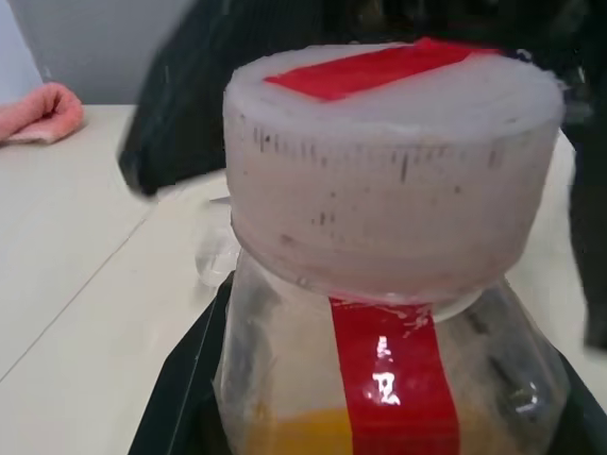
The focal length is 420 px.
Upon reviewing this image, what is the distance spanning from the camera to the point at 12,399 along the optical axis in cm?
22.4

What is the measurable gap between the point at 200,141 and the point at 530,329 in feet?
0.197

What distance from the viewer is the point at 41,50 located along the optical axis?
0.640 m

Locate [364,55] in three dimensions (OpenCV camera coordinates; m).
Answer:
(0.009, -0.026, 0.063)

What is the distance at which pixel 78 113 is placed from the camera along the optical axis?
546 mm

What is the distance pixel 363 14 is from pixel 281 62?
0.030 m

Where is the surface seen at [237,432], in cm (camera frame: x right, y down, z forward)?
(-1.0, 3.0, 6.0)

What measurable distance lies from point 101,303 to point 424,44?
274 millimetres

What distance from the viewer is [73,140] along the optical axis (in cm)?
52.1

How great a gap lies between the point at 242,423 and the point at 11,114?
60.9 cm

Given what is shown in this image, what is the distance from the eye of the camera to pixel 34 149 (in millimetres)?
509

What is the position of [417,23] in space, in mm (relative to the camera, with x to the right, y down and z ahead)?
(23, -42, 85)

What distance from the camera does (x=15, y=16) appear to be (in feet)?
2.013

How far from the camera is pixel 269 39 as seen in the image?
6.8cm

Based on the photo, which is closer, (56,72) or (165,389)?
(165,389)

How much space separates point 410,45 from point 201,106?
0.035 meters

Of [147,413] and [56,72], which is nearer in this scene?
[147,413]

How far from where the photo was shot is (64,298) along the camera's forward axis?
286mm

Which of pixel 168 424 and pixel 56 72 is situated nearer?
pixel 168 424

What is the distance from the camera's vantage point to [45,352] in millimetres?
248

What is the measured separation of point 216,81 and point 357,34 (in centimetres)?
3.5
